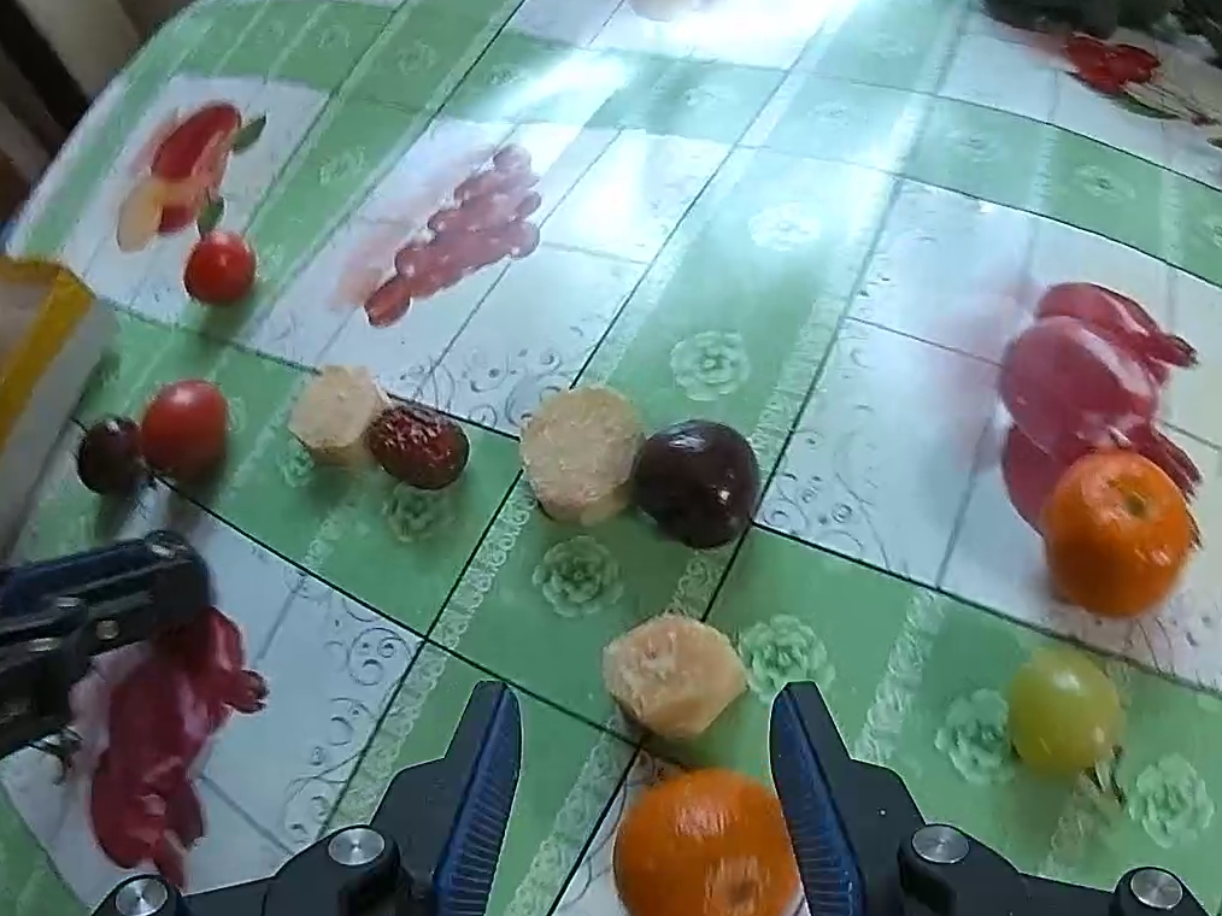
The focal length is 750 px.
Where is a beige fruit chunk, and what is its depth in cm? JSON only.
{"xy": [670, 669], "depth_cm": 14.6}
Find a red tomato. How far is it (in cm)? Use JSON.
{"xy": [221, 266], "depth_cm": 24.8}
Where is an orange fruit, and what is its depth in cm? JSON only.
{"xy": [703, 859], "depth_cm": 11.9}
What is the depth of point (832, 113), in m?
0.240
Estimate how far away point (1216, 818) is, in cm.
11.9
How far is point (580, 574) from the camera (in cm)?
17.9
